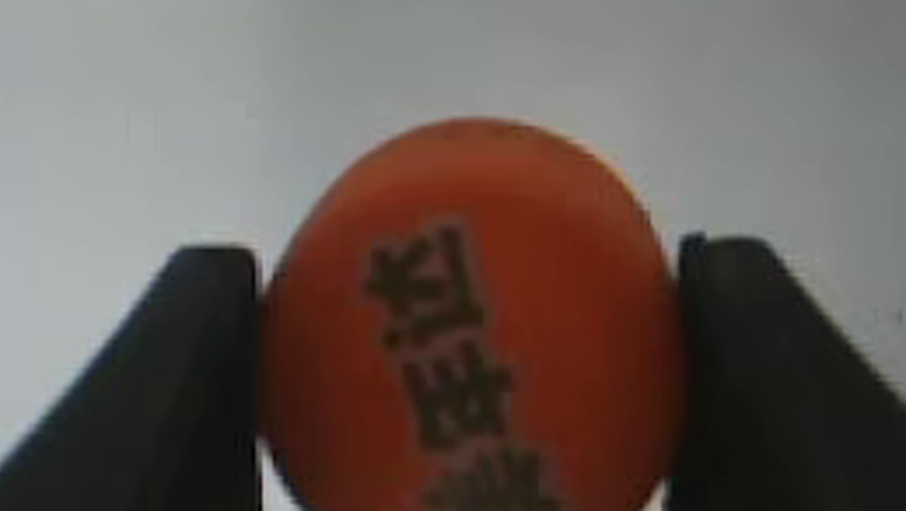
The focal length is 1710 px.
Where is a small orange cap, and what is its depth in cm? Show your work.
Position in the image: (473, 348)
Edge pixels: (264, 357), (680, 357)
Size in pixels = 680 − 264 = 416 px
Physical size ≈ 2.6 cm
Distance = focal length × physical size ÷ size in pixels = 1710 × 2.6 ÷ 416 = 10.7 cm
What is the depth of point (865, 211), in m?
0.158
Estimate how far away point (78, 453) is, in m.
0.089
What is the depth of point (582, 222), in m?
0.108
